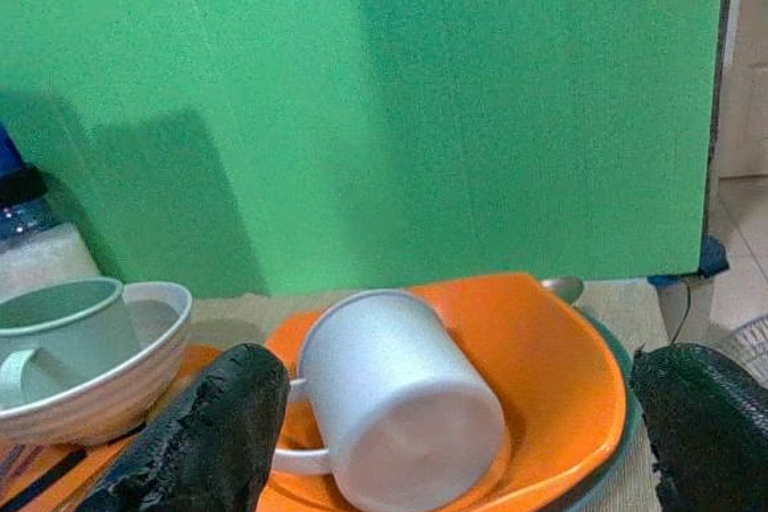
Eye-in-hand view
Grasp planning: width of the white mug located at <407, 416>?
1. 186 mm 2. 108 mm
2.

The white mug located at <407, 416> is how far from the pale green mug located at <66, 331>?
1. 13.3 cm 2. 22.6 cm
2.

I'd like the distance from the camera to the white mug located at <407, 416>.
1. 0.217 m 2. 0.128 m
1.

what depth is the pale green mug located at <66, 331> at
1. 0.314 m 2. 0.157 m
1.

